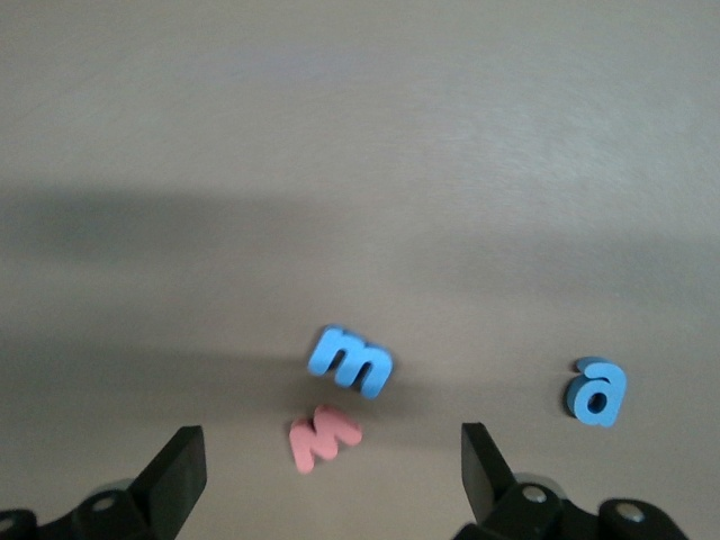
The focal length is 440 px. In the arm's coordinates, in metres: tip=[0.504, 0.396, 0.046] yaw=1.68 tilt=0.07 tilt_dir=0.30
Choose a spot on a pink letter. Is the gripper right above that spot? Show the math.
Pink letter: at (323, 437)
Spot straight below the gripper: (337, 381)
Error right in the image: about -0.008 m
Error up in the image: about -0.028 m
Image right, in the arm's axes = (cos(yaw), sin(yaw)) = (cos(1.68), sin(1.68)) = (-0.109, 0.994)
Image up, in the arm's axes = (-sin(yaw), cos(yaw)) = (-0.994, -0.109)
Move = error right * image right + error up * image up = -0.008 * (-0.109, 0.994) + (-0.028) * (-0.994, -0.109) = (0.029, -0.005) m
Target = tip + move = (0.504, 0.396) + (0.029, -0.005) = (0.533, 0.391) m
Length of the move = sqrt(0.029^2 + (-0.005)^2) = 0.029 m
Lined up (within 0.02 m)? 0.029 >= 0.02, so no
